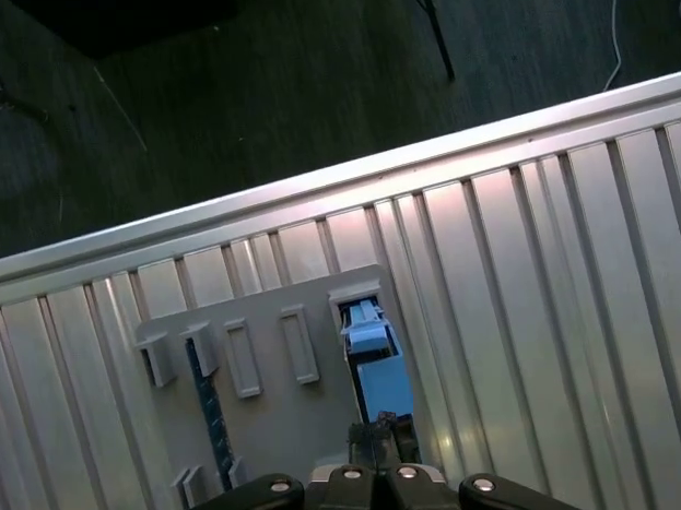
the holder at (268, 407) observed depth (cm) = 34.1
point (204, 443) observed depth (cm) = 34.4
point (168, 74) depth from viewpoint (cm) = 117.3
